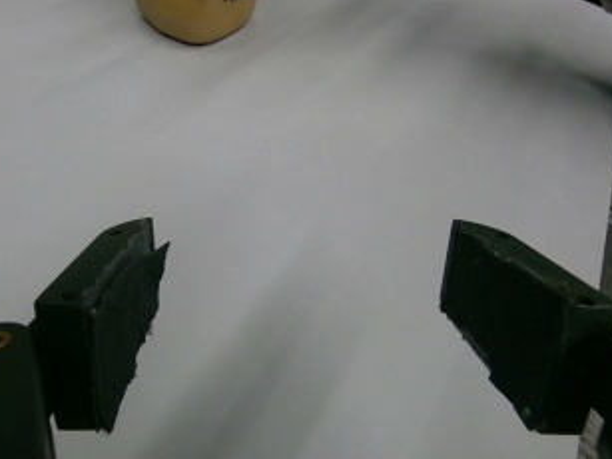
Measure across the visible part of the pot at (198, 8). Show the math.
Physical span ~ 7.4 cm
Opposite edges: (140, 12), (252, 12)
Apparent span = 252 - 140 = 112 px
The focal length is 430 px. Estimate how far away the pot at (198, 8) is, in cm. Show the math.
Distance from the camera = focal length * physical span / apparent span = 430 * 7.4 / 112 = 28.4 cm
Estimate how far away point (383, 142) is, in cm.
26.4
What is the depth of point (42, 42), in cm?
26.1
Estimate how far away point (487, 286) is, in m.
0.09
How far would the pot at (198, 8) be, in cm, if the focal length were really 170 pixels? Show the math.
Distance from the camera = focal length * physical span / apparent span = 170 * 7.4 / 112 = 11.2 cm
